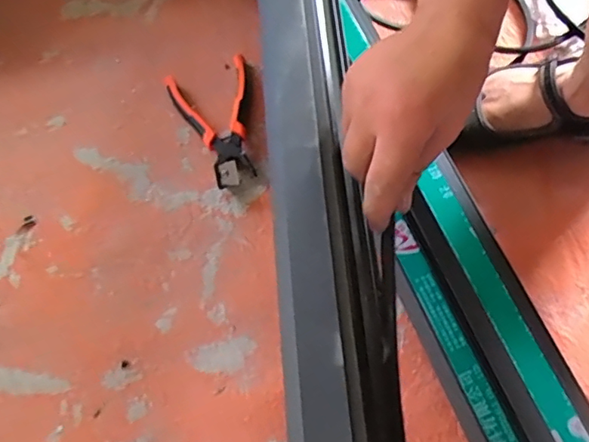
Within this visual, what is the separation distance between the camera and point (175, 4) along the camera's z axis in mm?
672

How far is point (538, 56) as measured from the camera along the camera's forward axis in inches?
23.16

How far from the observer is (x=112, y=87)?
62.1 centimetres

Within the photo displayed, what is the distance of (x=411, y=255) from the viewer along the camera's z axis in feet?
1.442

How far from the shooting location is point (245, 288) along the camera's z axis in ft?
1.689

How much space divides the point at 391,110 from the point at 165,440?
34.7 cm

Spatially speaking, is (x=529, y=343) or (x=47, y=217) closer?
(x=529, y=343)

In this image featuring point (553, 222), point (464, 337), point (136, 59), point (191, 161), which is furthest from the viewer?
point (136, 59)

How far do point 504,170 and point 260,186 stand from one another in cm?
25.7

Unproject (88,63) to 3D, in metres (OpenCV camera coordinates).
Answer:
(-0.241, -0.186, 0.632)

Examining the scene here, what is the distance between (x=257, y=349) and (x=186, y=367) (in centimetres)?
6.6

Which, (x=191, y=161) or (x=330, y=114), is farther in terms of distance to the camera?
(x=191, y=161)

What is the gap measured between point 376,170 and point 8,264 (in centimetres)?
41.3

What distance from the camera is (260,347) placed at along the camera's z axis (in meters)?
0.488

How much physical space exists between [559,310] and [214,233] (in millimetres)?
342

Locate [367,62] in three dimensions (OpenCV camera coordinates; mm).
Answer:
(45, -98, 320)

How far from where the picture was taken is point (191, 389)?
478 millimetres

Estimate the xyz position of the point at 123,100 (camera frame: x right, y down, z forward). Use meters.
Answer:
(-0.197, -0.140, 0.619)

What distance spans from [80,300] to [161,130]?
0.203 meters

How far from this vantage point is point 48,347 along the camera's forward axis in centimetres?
50.5

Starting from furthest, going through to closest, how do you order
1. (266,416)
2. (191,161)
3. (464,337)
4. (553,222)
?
1. (191,161)
2. (553,222)
3. (266,416)
4. (464,337)

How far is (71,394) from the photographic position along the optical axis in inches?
19.22
